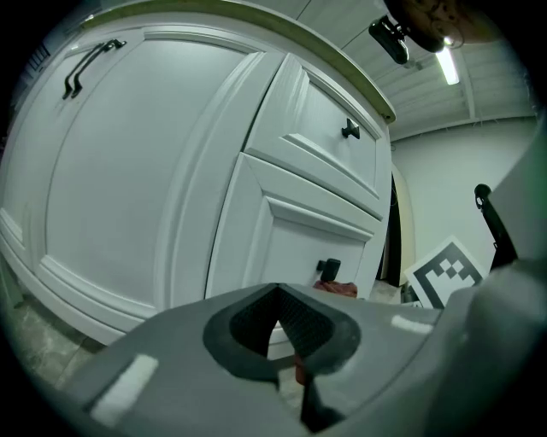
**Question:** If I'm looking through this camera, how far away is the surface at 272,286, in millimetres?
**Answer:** The surface at 272,286 sits about 102 millimetres away.

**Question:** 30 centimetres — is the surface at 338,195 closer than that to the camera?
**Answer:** Yes

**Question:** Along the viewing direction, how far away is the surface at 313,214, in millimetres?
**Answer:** Around 146 millimetres.

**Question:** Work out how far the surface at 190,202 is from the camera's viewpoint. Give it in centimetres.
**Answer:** I'd say 9.8 centimetres.

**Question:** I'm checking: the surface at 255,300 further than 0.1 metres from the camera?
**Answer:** No

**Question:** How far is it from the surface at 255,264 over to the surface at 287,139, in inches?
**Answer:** Estimated: 5.4 inches.

